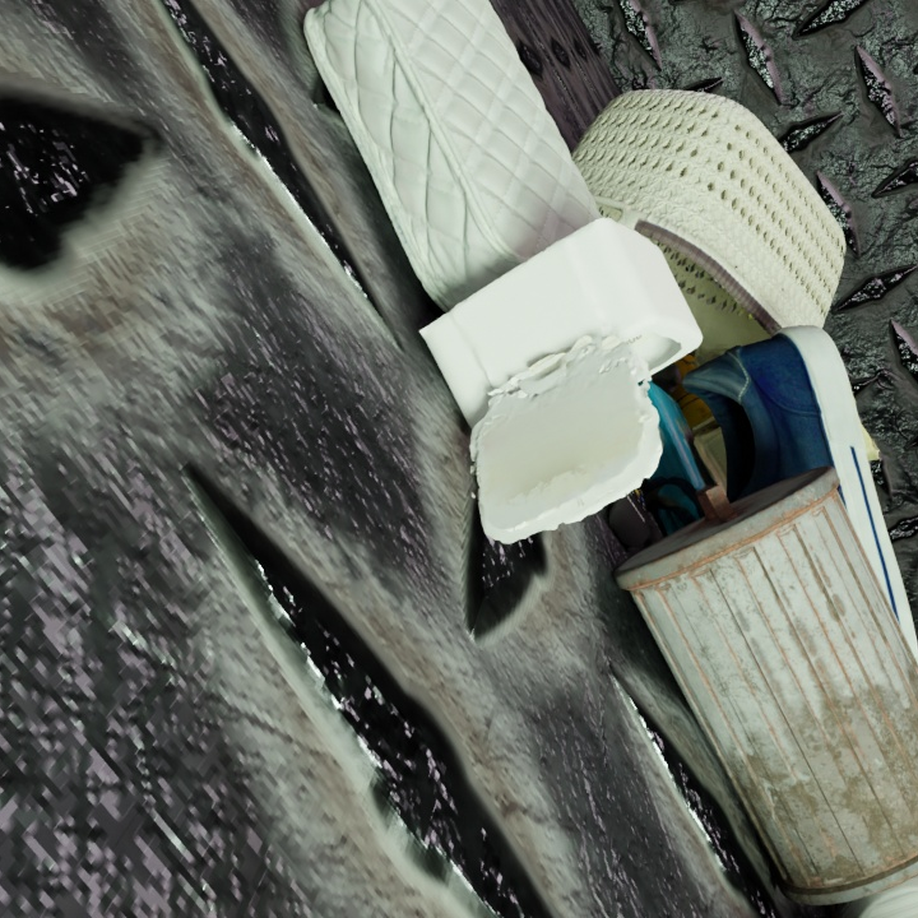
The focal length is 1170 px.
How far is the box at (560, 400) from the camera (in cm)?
51.7
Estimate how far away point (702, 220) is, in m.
0.795
